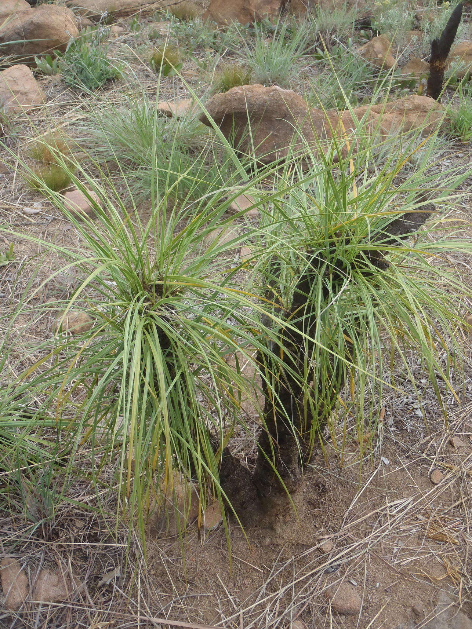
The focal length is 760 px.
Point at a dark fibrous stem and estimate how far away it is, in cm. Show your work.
Location: (291, 387)
Edges: (240, 518), (421, 198)
Apparent size = sqrt((421 - 240)^2 + (518 - 198)^2) = 368 px
True size: about 68.0 cm
Depth = focal length * true size / apparent size = 760 * 68.0 / 368 = 140.4 cm
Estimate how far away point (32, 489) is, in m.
1.52
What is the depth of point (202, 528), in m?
1.55
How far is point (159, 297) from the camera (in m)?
1.28
